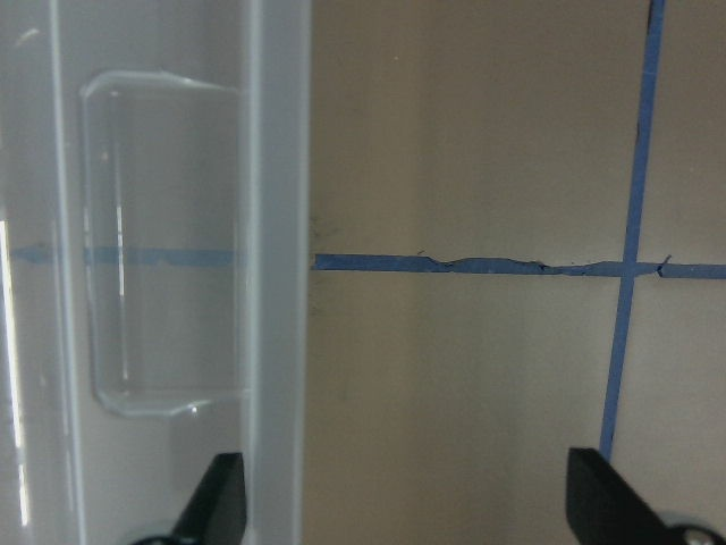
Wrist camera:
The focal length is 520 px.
Estimate the camera's range to the spot at pixel (442, 246).
[1] 334 mm [2] 224 mm
[1]
Measure the straight-line distance from the spot at pixel (442, 246) to the spot at pixel (449, 241). Measure in millimeters.
6 mm
Tell me whether the spot at pixel (526, 39) is closer to the camera than the spot at pixel (682, 401).
[1] No [2] Yes
[2]
what depth is the spot at pixel (347, 316) at
[1] 333 mm [2] 637 mm [3] 175 mm [4] 91 mm
[1]
Can you tell how far the spot at pixel (601, 361) is from the camera?
[1] 202 mm [2] 362 mm [3] 646 mm
[2]
How much distance separates the camera from the spot at pixel (572, 120)?
[1] 236 mm [2] 331 mm
[2]
